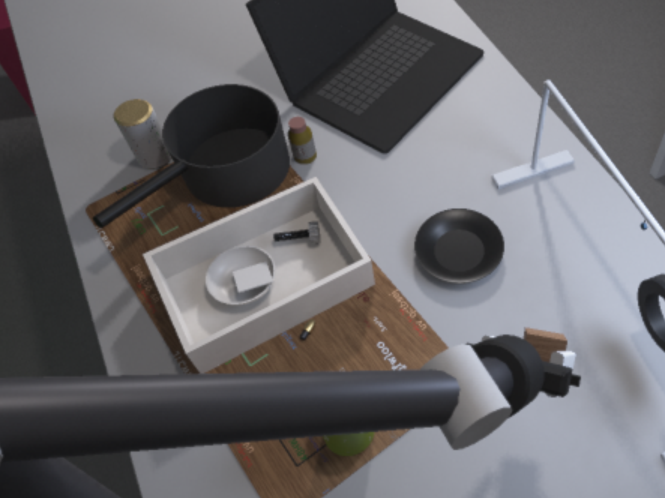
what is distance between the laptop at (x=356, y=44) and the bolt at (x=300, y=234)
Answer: 20.0 in.
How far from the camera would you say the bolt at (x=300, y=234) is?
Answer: 46.4 in.
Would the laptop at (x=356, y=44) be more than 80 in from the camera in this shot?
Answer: Nope.
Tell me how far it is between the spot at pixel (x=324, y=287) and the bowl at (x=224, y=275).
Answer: 7.7 in.
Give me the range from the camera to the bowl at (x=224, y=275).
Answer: 46.2 in.
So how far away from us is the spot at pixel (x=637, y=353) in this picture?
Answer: 39.3 in.
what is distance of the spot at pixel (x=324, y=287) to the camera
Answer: 42.0 in.
